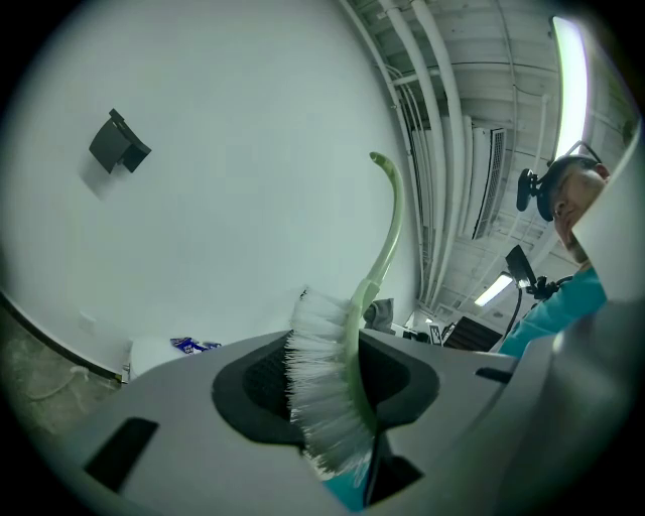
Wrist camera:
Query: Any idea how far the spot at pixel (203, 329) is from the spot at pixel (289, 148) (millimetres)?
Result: roughly 923 millimetres
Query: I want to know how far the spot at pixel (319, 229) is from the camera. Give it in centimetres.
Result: roughly 85.9 centimetres
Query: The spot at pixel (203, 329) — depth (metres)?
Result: roughly 0.570 metres
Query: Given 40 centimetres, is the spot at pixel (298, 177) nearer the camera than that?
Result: no
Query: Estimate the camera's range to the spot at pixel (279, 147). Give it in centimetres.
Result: roughly 55.7 centimetres
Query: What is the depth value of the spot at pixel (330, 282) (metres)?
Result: roughly 1.081 metres
